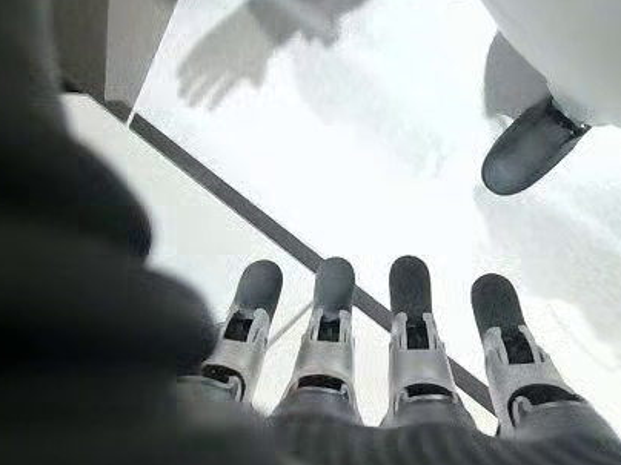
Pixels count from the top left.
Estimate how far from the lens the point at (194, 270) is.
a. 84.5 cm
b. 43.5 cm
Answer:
b
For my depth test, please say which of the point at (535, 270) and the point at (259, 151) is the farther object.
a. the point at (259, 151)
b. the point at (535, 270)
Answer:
a
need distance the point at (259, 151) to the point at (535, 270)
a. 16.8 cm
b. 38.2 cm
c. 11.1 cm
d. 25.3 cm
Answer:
b
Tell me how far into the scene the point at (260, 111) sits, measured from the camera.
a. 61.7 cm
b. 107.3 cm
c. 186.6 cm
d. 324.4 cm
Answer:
a
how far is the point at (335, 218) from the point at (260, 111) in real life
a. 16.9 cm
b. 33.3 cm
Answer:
a
